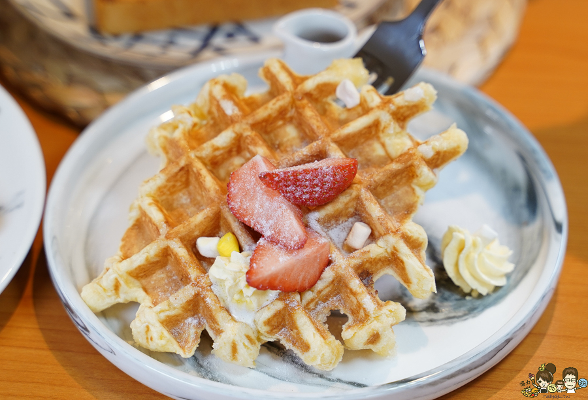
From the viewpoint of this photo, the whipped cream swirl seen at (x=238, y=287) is 29.6 cm away.
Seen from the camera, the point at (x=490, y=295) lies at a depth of 33.5 cm.
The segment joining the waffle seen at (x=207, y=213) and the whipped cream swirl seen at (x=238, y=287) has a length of 3.7 cm.
